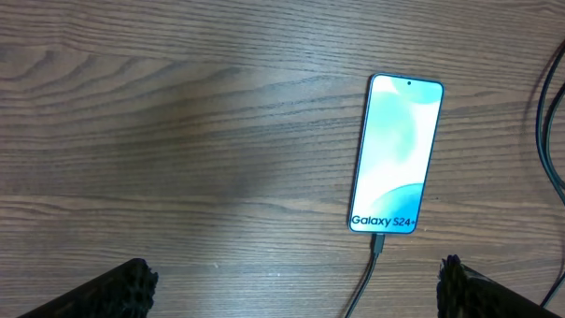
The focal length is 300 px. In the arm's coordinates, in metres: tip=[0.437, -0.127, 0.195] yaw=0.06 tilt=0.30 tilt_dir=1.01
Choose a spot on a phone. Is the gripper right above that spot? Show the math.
Phone: pixel (403, 106)
Going straight down, the gripper lands at: (261, 160)
Offset right in the image ≈ 0.136 m
Offset up in the image ≈ 0.052 m
Image right, in the arm's axes = (cos(yaw), sin(yaw)) = (cos(0.06), sin(0.06)) = (0.998, 0.060)
Image up, in the arm's axes = (-sin(yaw), cos(yaw)) = (-0.060, 0.998)
Move = offset right · image right + offset up · image up = 0.136 · (0.998, 0.060) + 0.052 · (-0.060, 0.998) = (0.133, 0.060) m
New position = tip + move = (0.437, -0.127) + (0.133, 0.060) = (0.570, -0.067) m
Distance to move = √(0.133² + 0.060²) = 0.146 m
Lined up (within 0.02 m)? 0.146 ≥ 0.02, so no
